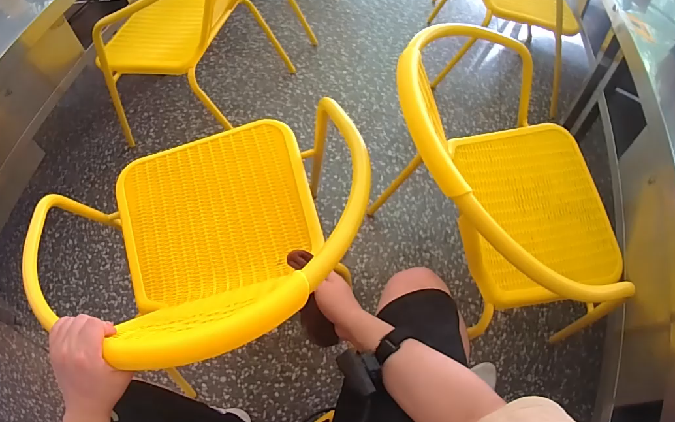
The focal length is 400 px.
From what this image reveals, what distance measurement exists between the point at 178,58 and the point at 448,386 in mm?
1120

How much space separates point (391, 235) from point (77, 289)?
3.501 feet

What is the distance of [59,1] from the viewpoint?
35.51 inches

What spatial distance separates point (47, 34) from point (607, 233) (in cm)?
165.2

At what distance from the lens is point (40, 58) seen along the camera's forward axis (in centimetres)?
91.9

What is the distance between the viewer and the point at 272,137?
0.899 m

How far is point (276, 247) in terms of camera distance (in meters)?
0.786

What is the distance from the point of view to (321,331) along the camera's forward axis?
0.635 metres

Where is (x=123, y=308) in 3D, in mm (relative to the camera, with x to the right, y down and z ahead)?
(-674, 309, 1117)

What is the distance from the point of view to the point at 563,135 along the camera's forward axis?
94.6cm

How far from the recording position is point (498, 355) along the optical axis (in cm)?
112.7

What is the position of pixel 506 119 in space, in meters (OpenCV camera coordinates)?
(0.728, -0.388, 1.577)

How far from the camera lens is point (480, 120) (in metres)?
1.545

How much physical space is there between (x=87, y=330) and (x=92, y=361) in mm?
35

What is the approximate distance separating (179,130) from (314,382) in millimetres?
1057

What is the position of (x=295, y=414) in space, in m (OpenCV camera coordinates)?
(-0.098, 0.553, 0.996)

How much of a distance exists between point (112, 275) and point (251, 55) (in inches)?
43.99

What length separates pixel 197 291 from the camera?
73.1 centimetres
